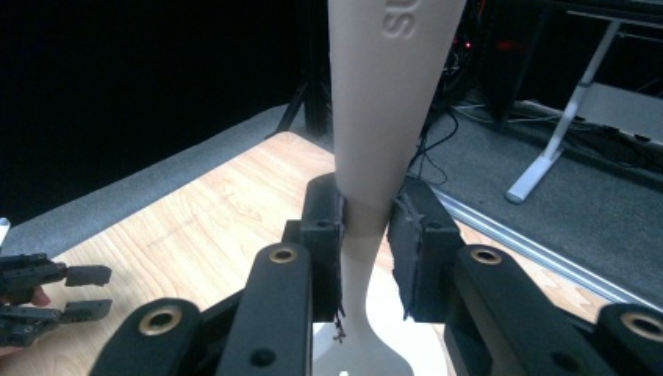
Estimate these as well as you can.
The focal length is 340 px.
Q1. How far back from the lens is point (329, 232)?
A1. 7.5 cm

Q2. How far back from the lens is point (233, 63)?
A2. 141.8 cm

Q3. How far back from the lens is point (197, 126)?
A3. 142.9 cm

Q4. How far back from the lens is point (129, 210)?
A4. 126.6 cm

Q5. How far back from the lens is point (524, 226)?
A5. 127.4 cm

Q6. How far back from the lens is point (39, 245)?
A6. 115.2 cm

